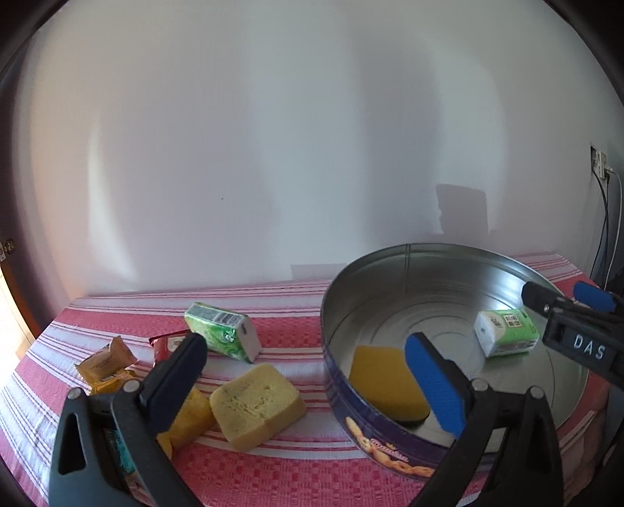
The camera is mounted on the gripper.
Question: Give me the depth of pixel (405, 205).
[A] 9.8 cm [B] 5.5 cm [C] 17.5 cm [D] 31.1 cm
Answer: [D] 31.1 cm

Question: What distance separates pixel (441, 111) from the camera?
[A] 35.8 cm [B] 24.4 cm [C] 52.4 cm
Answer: [B] 24.4 cm

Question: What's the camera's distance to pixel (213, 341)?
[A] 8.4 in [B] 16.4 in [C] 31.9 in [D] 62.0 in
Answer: [A] 8.4 in

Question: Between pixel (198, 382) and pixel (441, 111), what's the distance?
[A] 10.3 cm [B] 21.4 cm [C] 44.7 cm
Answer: [C] 44.7 cm

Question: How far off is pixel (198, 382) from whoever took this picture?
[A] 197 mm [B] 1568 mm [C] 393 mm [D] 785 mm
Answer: [A] 197 mm

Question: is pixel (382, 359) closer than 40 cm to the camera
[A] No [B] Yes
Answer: [B] Yes

